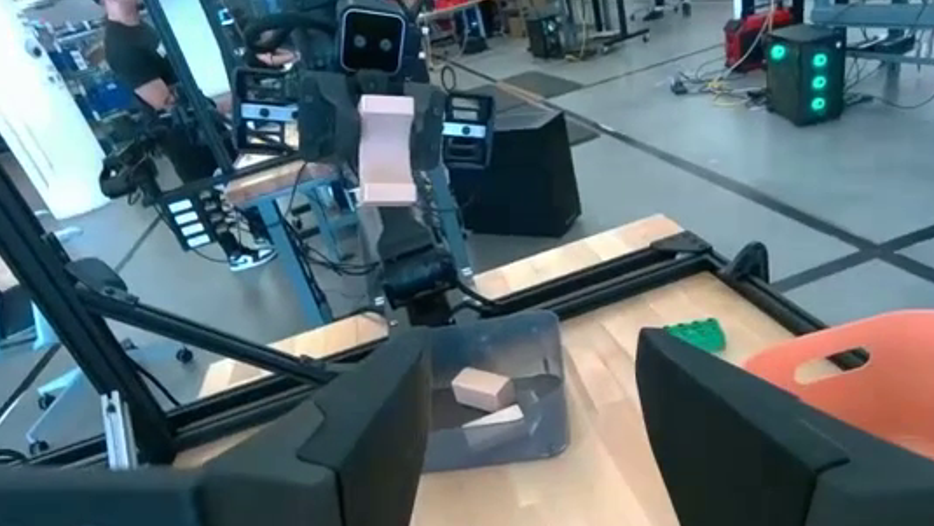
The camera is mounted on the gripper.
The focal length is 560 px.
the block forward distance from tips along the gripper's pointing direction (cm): 29.9
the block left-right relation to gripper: left
